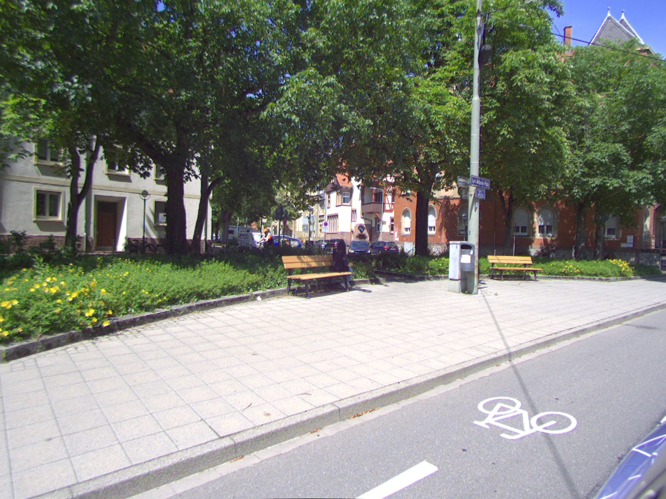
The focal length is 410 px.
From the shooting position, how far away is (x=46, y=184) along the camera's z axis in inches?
877

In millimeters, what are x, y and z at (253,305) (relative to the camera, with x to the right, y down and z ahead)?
(-1442, 977, 7385)

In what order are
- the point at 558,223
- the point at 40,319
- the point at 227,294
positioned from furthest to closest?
the point at 558,223 → the point at 227,294 → the point at 40,319

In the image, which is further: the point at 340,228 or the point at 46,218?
the point at 340,228

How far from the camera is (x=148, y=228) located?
26.8 m

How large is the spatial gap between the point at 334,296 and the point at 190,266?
324cm

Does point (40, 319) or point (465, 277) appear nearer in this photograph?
point (40, 319)

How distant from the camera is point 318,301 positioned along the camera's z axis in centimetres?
817

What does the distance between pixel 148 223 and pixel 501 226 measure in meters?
28.5

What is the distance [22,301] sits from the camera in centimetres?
450

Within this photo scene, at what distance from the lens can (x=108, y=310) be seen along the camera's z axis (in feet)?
16.8

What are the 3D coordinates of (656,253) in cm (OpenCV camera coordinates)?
(2535, 30, 3374)

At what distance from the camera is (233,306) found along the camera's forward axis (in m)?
7.25

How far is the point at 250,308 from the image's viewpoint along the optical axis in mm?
7055

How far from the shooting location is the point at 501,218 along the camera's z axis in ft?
120

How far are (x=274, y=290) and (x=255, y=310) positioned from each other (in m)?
1.62

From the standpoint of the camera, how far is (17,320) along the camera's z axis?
433 cm

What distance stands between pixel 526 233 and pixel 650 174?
18.9 meters

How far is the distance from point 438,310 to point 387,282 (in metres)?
3.84

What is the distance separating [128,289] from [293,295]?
3627 mm

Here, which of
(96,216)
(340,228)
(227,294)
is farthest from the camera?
(340,228)

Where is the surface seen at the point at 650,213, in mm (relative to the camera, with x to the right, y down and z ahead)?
(26664, -2895, 36040)

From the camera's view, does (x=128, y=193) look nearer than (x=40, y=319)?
No
